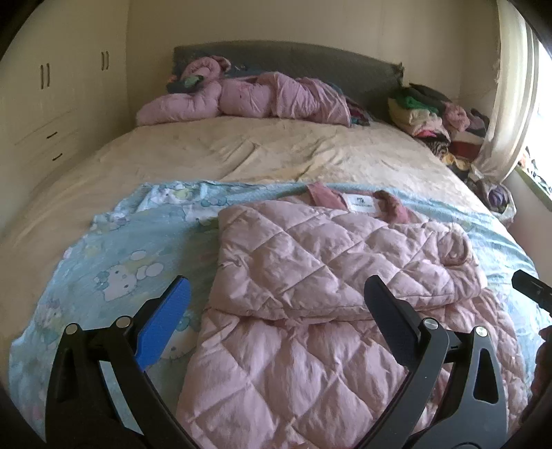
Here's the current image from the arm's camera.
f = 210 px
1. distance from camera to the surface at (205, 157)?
26.6 inches
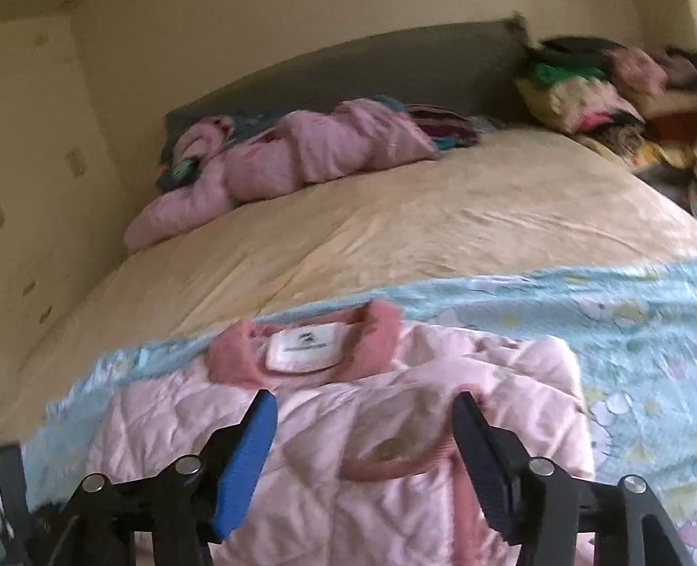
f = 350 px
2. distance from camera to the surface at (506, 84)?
55.6 inches
